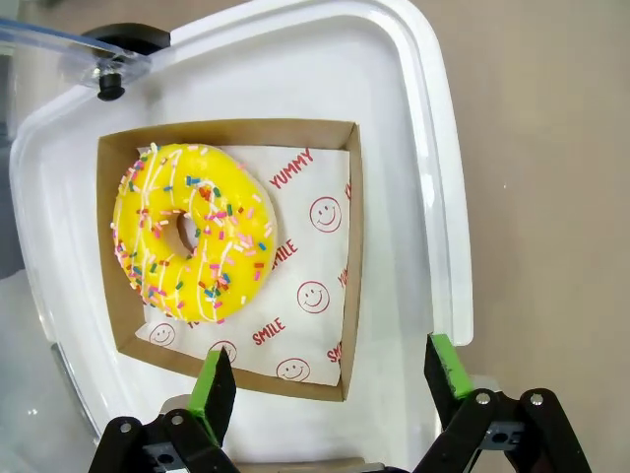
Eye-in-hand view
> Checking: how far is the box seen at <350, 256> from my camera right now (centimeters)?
17.3 centimetres.
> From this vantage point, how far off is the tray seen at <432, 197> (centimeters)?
The tray seen at <432, 197> sits about 14.6 centimetres away.
